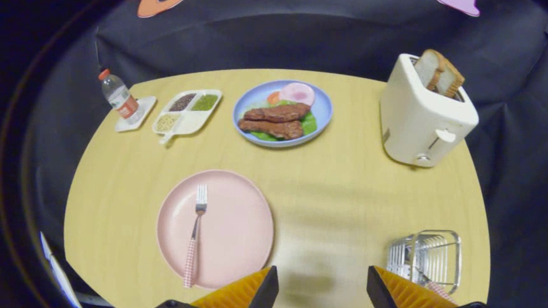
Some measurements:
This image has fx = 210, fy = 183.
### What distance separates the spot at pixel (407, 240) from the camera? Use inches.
Its depth is about 8.3 in.

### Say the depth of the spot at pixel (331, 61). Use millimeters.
It's 581 mm away.

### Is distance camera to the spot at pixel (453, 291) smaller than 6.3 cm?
No.

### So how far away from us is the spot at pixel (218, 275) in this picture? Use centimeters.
Depth: 25.3 cm.

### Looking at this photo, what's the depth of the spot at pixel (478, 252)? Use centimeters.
Maybe 20.1 cm.

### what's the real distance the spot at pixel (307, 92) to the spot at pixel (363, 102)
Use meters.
It's about 0.139 m.

